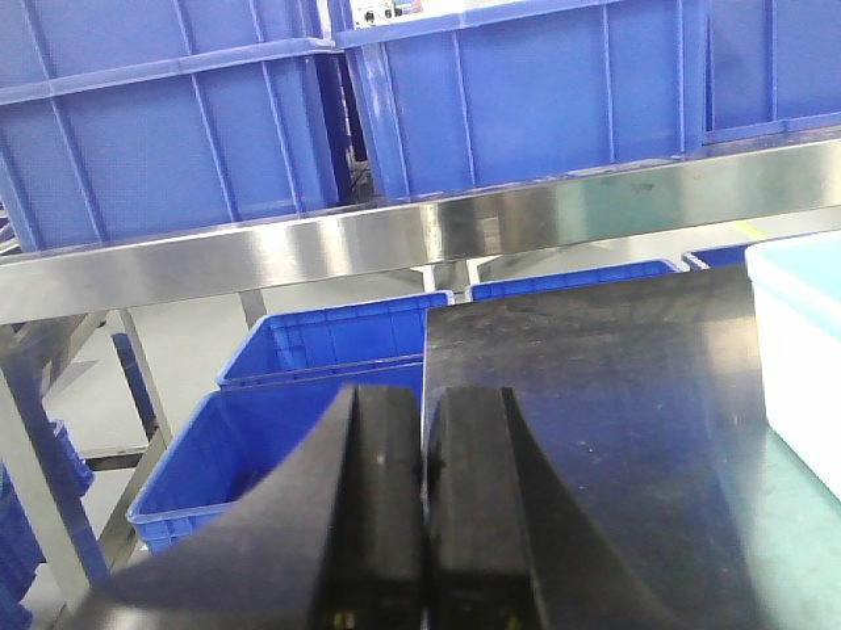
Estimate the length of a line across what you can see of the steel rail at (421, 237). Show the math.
Actual size ≈ 5.6 cm
Endpoints: (416, 204), (425, 264)
Size in the image = sqrt((425 - 416)^2 + (264 - 204)^2) = 61 px
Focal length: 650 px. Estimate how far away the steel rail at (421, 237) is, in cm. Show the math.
Depth = focal length * actual size / size in the image = 650 * 5.6 / 61 = 59.7 cm
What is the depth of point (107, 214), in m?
0.636
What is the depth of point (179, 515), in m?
0.804
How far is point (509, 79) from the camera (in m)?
0.610
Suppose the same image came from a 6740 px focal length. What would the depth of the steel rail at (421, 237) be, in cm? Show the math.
Depth = focal length * actual size / size in the image = 6740 * 5.6 / 61 = 618.8 cm
